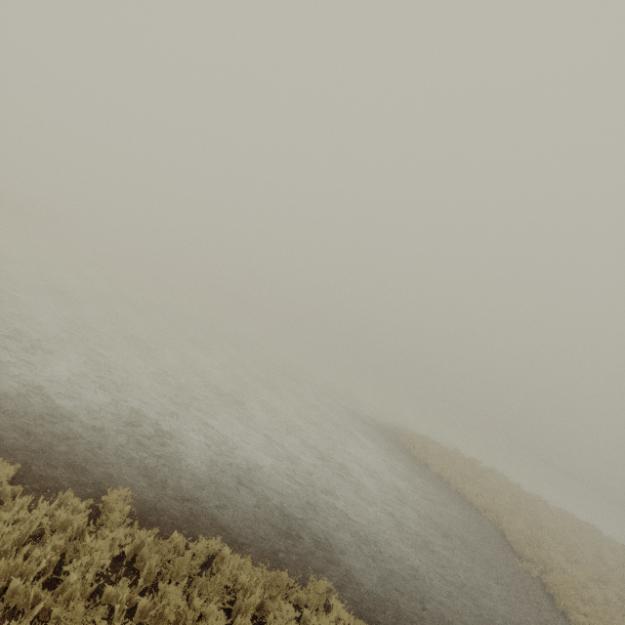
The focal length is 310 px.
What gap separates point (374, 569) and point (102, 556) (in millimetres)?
6359

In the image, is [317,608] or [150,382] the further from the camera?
[150,382]

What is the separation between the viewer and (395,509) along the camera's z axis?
11289 mm

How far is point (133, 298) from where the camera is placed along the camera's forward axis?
912 inches

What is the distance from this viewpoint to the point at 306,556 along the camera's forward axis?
697cm

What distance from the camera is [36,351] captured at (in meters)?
9.80

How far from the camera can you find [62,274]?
66.1ft

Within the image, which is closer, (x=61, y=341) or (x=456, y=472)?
(x=61, y=341)

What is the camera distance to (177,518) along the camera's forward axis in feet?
20.5

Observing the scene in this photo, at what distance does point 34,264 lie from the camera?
63.6ft

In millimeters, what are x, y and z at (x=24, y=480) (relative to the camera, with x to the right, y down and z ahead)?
(-4975, 2914, 5406)

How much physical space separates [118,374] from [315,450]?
8.02 m

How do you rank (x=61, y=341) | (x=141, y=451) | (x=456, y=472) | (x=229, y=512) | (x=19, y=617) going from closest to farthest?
(x=19, y=617), (x=229, y=512), (x=141, y=451), (x=61, y=341), (x=456, y=472)

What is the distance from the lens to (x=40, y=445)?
20.7 feet

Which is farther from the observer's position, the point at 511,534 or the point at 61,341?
the point at 511,534

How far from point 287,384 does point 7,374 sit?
48.6ft

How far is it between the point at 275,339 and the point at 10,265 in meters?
28.3

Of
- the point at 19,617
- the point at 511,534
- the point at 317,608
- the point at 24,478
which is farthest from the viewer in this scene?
the point at 511,534

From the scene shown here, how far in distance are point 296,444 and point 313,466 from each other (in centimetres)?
132

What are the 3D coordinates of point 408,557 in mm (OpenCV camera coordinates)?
(2734, 6954, 8883)
